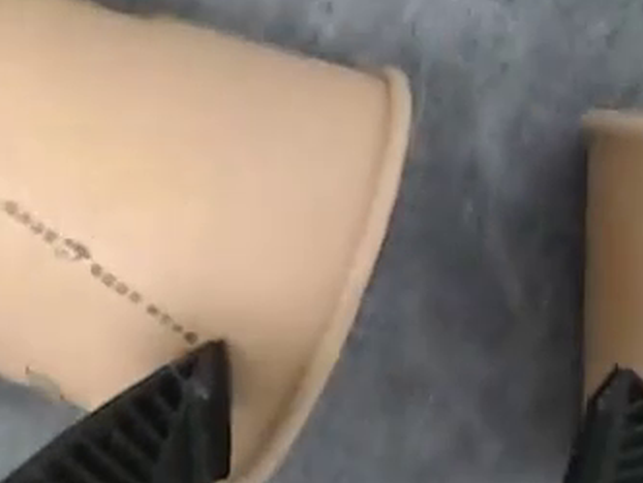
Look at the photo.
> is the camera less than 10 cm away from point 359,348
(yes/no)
No
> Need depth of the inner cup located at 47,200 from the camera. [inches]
4.8 in
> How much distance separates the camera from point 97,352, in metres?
0.131 m
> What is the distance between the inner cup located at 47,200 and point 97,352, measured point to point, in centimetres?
2.4 cm
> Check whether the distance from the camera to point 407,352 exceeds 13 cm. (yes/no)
Yes
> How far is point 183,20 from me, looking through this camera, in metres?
0.175 m
